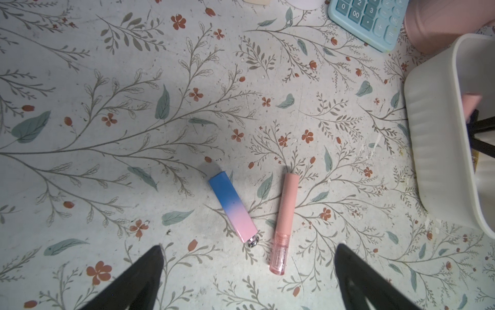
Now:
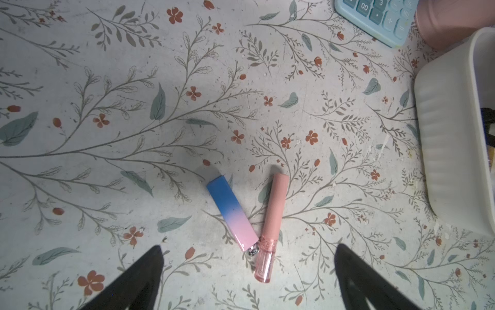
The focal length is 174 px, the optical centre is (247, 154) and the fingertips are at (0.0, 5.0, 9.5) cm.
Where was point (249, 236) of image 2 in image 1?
[249, 229]
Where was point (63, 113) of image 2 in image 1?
[74, 112]
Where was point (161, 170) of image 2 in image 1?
[165, 166]
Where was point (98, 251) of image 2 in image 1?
[105, 242]
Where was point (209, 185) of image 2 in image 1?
[211, 180]
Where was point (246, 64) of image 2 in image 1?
[245, 67]
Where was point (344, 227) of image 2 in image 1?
[339, 221]
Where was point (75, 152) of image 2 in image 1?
[84, 148]
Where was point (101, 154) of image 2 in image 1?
[109, 151]
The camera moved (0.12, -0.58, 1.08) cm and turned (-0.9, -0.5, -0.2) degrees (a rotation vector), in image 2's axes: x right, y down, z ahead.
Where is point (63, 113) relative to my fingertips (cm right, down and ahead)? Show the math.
Match in image 1: (74, 112)
Lens distortion: small
Without the rotation = (74, 112) rotated by (0.9, 0.5, 0.2) degrees = (76, 109)
Shift in x = 76 - 63 = 13 px
Pixels from centre = 76 - 247 = -171 px
Depth = (focal length * move right - pixels from centre * move ahead) / shift = (174 * 0.12 - (-171) * 1.08) / 13 = (20.88 - (-184.68)) / 13 = 205.56 / 13 = 15.8 cm
Right of the camera ~ -16.8 cm
Down from the camera ~ -3.6 cm
From the fingertips = (right, down, depth) - fingertips = (-16.8, -3.6, 15.8) - (0.0, 5.0, 9.5) = (-16.8, -8.6, 6.3) cm
If I closed now, would that point be between the fingertips? no
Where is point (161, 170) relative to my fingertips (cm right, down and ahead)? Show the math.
Match in image 1: (165, 166)
Lens distortion: small
Without the rotation = (165, 166) rotated by (0.9, 0.5, 0.2) degrees = (167, 163)
Shift in y = 163 - 170 = -7 px, too small to triangulate
Depth ~ 16.8 cm
Right of the camera = (x - centre x) * depth / focal length = (161 - 247) * 16.8 / 174 = -8.3 cm
Down from the camera = (y - centre y) * depth / focal length = (170 - 154) * 16.8 / 174 = 1.5 cm
From the fingertips = (right, down, depth) - fingertips = (-8.3, 1.5, 16.8) - (0.0, 5.0, 9.5) = (-8.3, -3.5, 7.3) cm
If I closed now, would that point be between the fingertips? no
